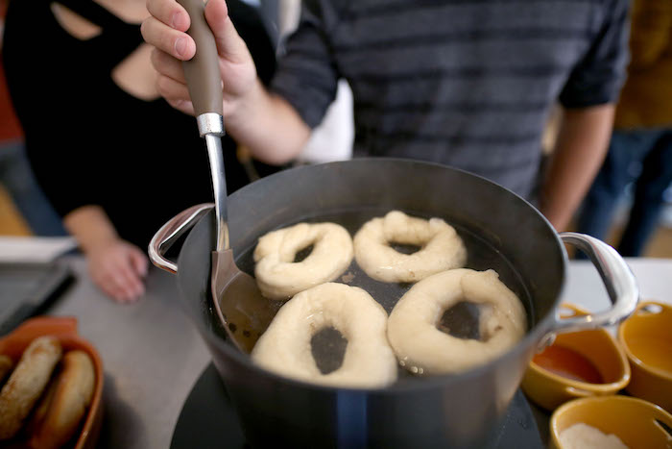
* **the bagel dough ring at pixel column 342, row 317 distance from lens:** 381mm
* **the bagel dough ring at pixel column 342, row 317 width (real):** 95mm
